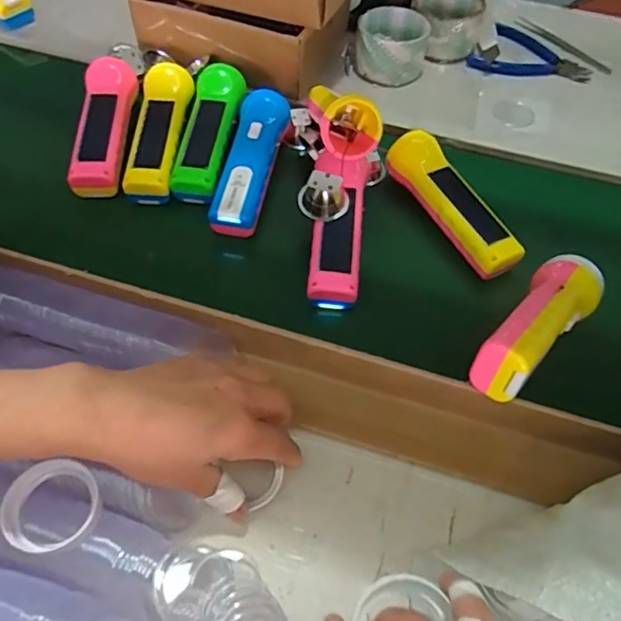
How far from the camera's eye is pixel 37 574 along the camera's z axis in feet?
1.061

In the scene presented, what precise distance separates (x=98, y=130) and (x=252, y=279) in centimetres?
21.3

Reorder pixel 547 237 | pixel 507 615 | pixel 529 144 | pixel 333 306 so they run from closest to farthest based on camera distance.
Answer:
pixel 507 615 < pixel 333 306 < pixel 547 237 < pixel 529 144

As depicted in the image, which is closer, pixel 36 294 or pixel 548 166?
pixel 36 294

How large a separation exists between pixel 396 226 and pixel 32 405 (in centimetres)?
36.1

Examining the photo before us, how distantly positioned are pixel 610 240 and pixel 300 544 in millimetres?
414

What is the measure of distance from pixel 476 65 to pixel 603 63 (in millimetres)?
166

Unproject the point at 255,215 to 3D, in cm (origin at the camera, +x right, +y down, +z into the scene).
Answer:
(-5.1, -8.7, 49.4)

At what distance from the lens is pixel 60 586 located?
1.051ft

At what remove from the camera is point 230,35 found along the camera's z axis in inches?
22.69

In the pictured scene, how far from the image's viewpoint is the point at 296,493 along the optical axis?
37.2cm

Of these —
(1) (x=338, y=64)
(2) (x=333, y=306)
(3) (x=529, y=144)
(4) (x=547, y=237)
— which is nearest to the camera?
(2) (x=333, y=306)

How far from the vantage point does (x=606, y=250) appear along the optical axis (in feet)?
1.721

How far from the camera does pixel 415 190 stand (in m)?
0.511

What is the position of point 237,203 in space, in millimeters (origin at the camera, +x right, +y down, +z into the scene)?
(-67, -97, 487)

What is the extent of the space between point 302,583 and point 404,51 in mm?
549

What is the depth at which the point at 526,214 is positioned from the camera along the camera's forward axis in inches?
21.41

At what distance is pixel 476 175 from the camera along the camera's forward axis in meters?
0.563

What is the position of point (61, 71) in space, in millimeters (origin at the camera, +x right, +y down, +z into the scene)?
(-316, -304, 683)

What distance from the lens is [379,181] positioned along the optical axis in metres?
0.556

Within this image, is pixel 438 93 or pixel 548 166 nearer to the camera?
pixel 548 166

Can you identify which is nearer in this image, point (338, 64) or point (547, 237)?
point (547, 237)
